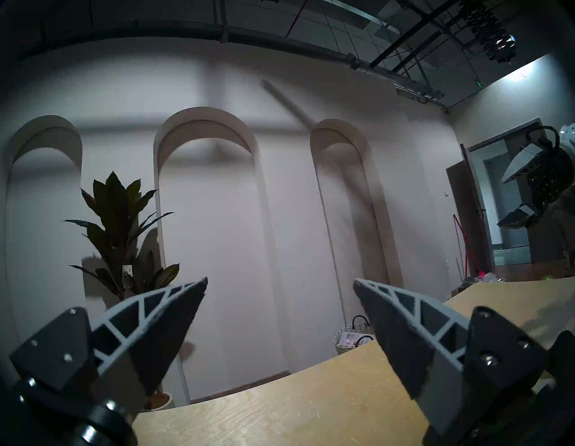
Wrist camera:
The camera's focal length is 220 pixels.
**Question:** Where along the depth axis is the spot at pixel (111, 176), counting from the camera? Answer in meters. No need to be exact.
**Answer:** Around 1.00 meters

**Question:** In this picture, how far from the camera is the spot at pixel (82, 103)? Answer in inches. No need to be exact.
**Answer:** Around 50 inches

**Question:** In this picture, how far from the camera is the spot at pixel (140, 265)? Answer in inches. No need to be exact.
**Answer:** Around 48 inches

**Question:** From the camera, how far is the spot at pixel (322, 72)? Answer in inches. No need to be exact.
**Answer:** Around 90 inches

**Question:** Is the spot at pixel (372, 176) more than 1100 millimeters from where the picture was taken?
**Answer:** Yes

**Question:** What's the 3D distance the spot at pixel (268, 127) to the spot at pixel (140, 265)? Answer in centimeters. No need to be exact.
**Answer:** Around 144 centimeters

